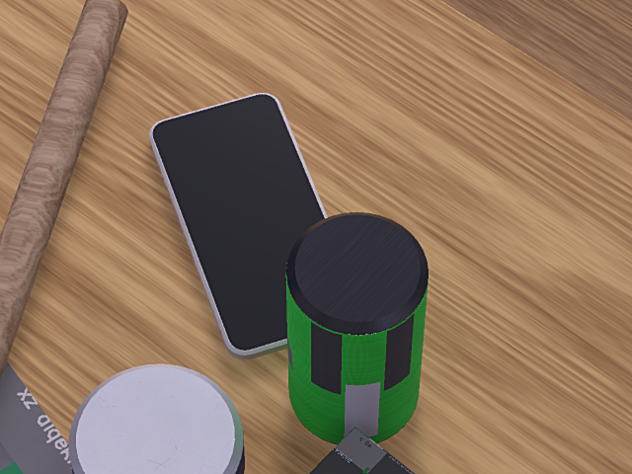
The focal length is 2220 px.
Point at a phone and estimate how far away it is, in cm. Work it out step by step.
Location: (239, 211)
Edges: (189, 247), (319, 198)
Size in the image = sqrt((319 - 189)^2 + (247 - 198)^2) = 139 px
True size ≈ 7.5 cm
Depth = focal length * true size / size in the image = 2220 * 7.5 / 139 = 119.8 cm
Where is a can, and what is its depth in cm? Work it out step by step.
Location: (355, 326)
Edges: (287, 328), (424, 328)
Size in the image = 424 - 287 = 137 px
True size ≈ 6.4 cm
Depth = focal length * true size / size in the image = 2220 * 6.4 / 137 = 103.7 cm
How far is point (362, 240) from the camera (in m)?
1.033
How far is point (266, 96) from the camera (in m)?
1.216
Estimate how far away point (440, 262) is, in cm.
116.9
